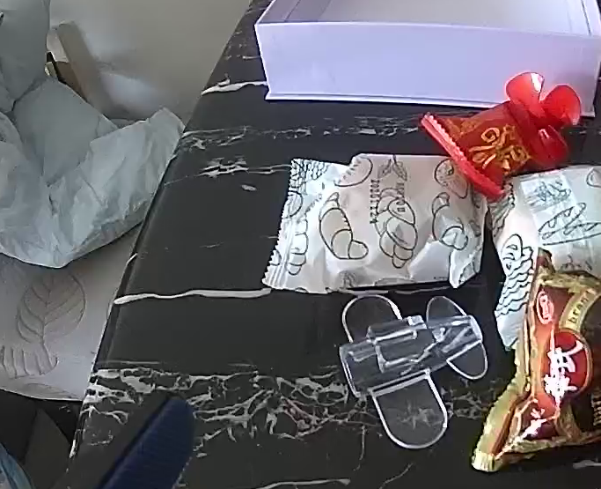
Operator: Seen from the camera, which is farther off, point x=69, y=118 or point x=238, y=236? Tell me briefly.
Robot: Point x=69, y=118 is further.
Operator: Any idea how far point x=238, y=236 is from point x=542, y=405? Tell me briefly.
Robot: It's about 19.6 centimeters.
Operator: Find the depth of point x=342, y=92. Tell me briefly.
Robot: 38.8 centimeters.
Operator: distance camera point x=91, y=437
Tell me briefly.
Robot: 24.8 centimeters or so.
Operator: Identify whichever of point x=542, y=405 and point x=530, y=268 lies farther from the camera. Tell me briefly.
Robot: Point x=530, y=268.
